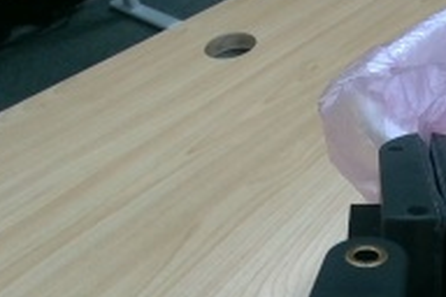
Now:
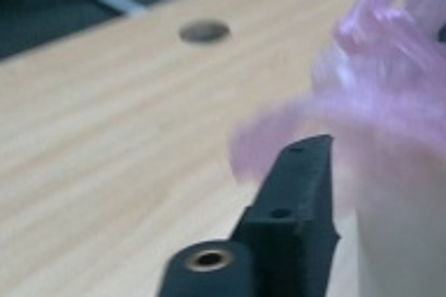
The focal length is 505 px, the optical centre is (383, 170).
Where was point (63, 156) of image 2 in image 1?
[94, 190]
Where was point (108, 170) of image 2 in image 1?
[138, 202]
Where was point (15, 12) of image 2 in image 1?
[61, 37]
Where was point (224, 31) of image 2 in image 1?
[250, 43]
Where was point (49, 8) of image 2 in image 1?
[93, 30]
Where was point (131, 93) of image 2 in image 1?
[159, 118]
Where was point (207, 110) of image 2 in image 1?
[237, 129]
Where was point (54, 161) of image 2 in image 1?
[85, 196]
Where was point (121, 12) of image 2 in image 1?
[161, 28]
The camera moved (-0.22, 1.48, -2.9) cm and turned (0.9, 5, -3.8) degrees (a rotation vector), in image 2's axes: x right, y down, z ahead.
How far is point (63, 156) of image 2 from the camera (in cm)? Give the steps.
Match in image 1: (94, 190)
Lens distortion: small
Without the rotation = (94, 190) rotated by (-0.9, -5, 3.8) degrees = (31, 177)
Shift in x = 31 - 63 = -32 px
Pixels from centre = 31 - 383 = -352 px
Depth = (focal length * move right - pixels from centre * move ahead) / shift = (505 * (-0.22) - (-352) * (-2.9)) / (-32) = (-111.1 - 1020.8) / (-32) = -1131.9 / (-32) = 35.4 cm
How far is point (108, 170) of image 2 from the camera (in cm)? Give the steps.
Match in image 1: (138, 202)
Lens distortion: small
Without the rotation = (138, 202) rotated by (-0.9, -5, 3.8) degrees = (79, 193)
Shift in x = 79 - 108 = -29 px
Pixels from centre = 79 - 383 = -304 px
Depth = (focal length * move right - pixels from centre * move ahead) / shift = (505 * (-0.22) - (-304) * (-2.9)) / (-29) = (-111.1 - 881.6) / (-29) = -992.7 / (-29) = 34.2 cm
